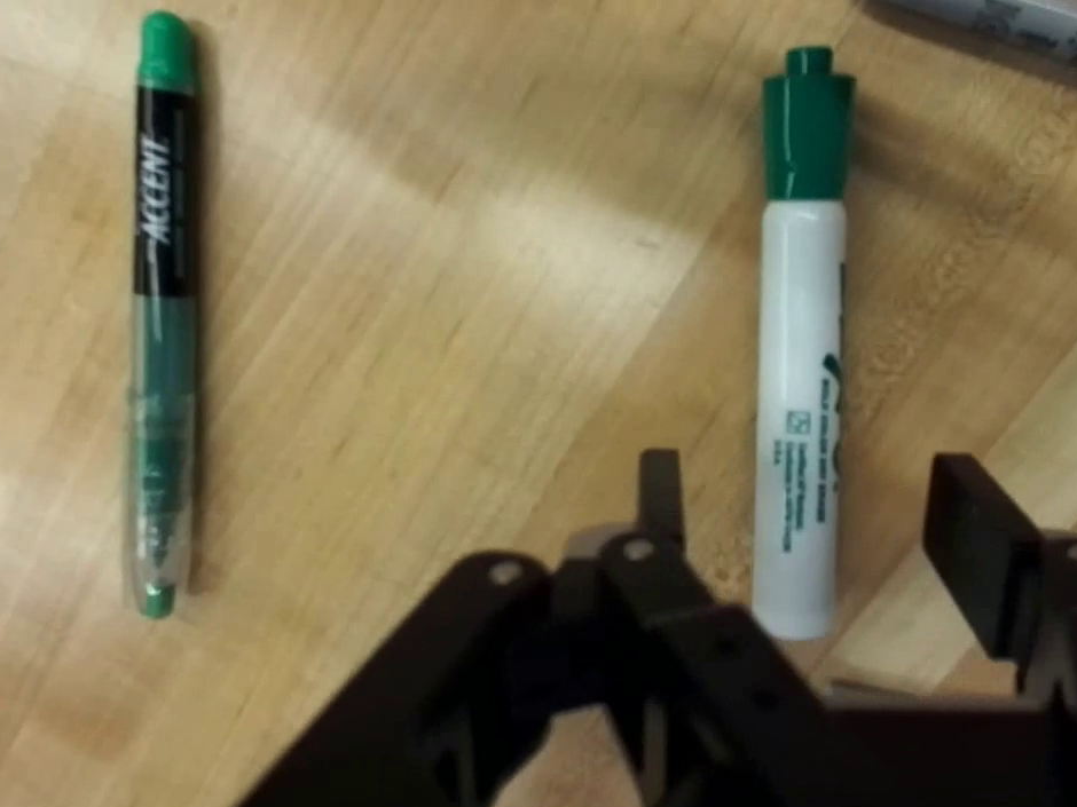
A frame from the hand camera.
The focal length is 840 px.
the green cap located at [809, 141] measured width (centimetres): 1.7
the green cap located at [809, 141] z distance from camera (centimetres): 16.4
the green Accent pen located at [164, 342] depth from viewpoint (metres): 0.186
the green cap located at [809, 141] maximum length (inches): 1.1
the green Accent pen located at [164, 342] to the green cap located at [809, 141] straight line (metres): 0.145
